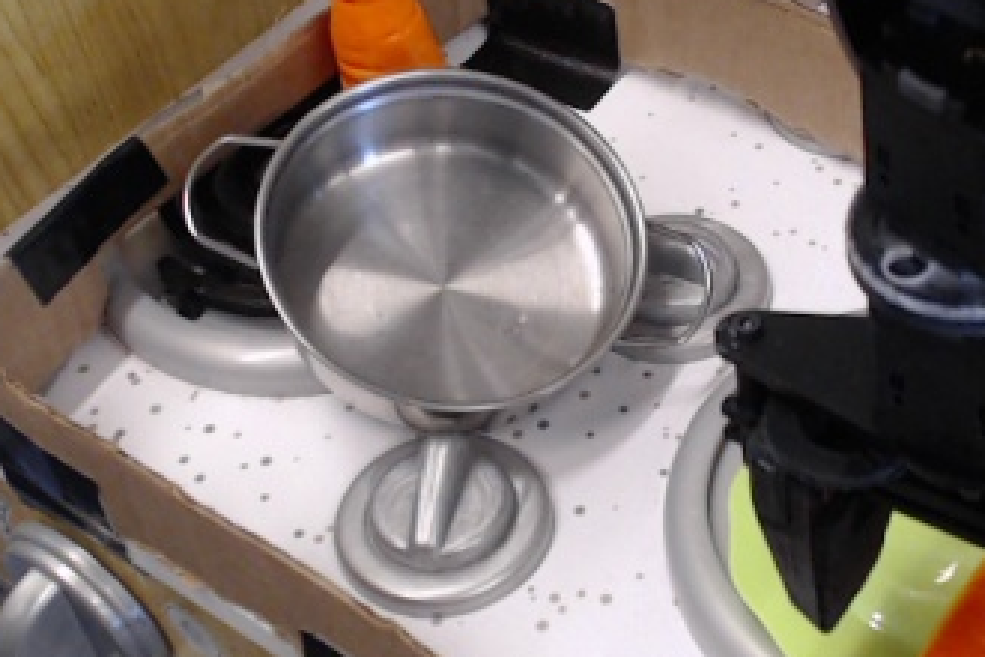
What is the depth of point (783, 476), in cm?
32.9
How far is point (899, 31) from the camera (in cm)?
26.1
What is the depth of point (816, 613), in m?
0.358
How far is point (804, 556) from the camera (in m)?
0.344
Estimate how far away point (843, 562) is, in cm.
35.8
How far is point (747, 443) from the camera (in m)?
0.332
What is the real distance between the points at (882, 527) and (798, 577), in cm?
2.7
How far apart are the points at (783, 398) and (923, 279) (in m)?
0.067
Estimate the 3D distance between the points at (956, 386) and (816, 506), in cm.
5.5
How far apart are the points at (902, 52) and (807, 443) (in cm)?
9.7
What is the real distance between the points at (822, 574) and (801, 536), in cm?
1.5
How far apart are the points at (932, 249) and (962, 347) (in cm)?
1.9
